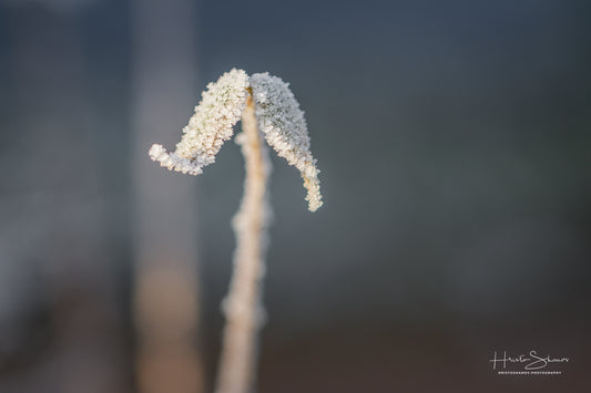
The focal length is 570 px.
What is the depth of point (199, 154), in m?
0.071
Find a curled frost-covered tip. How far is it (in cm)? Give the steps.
Location: (286, 130)
Endpoints: (261, 73), (321, 205)
Apparent size = √((321 − 261)² + (205 − 73)²) = 145 px
True size ≈ 1.9 cm
Distance = focal length × true size / apparent size = 570 × 1.9 / 145 = 7.5 cm
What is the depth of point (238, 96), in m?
0.073
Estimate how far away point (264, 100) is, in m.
0.074
